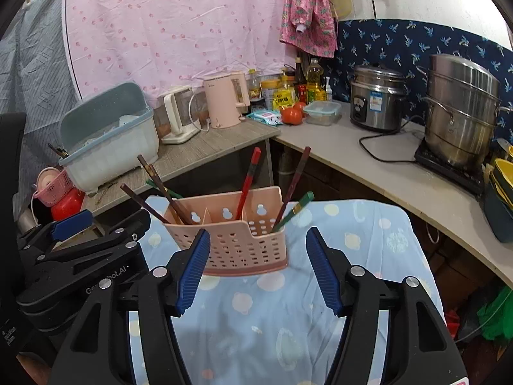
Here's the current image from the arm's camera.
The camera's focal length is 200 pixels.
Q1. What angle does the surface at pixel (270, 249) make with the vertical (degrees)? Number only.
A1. 1

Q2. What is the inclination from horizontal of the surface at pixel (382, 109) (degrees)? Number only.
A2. 88

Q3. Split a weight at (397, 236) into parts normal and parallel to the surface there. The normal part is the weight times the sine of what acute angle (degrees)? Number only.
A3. 90

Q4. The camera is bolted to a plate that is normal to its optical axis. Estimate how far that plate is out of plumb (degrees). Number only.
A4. 40

